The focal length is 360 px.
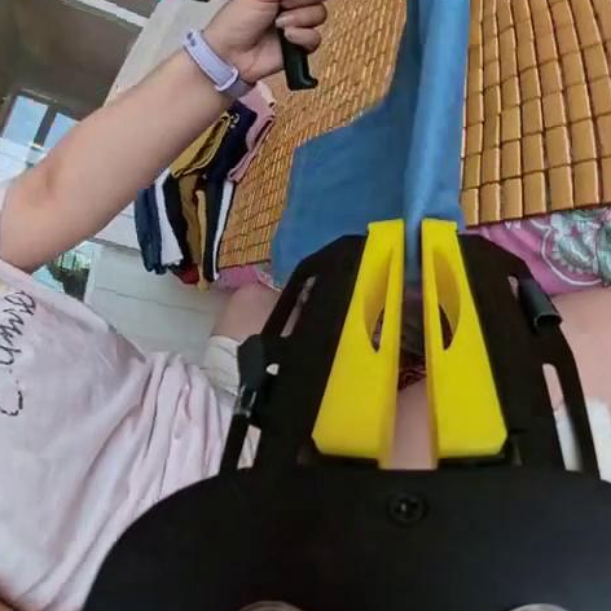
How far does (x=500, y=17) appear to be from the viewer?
0.291m

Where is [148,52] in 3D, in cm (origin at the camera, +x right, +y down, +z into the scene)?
(-74.0, -98.8, 126.2)

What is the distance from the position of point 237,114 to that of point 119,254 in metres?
0.856

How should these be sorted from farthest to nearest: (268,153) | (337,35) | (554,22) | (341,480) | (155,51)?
(155,51), (268,153), (337,35), (554,22), (341,480)

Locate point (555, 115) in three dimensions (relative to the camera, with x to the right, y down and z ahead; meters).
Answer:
(0.214, -0.161, 0.234)

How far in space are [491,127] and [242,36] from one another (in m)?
0.253

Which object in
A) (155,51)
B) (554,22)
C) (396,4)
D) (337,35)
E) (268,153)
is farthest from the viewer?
(155,51)

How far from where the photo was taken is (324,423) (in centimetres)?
6.9

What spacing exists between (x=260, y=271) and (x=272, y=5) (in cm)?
61.7

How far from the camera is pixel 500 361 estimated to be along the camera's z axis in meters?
0.068

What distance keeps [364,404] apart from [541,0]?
1.449 feet

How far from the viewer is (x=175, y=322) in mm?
1633

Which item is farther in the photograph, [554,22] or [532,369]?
[554,22]

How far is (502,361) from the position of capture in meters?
0.068

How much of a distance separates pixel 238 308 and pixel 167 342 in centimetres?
98.5

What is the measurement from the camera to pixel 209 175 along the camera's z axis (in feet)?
3.451

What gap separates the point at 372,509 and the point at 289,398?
29 mm

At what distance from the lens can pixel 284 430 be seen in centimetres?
7.0

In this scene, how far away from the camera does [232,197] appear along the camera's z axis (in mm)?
1136

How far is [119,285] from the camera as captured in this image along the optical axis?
149.0 centimetres

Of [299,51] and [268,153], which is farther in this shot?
[268,153]

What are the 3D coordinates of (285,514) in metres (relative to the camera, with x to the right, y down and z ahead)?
(-0.005, 0.032, 0.054)

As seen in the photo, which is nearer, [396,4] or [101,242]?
[396,4]
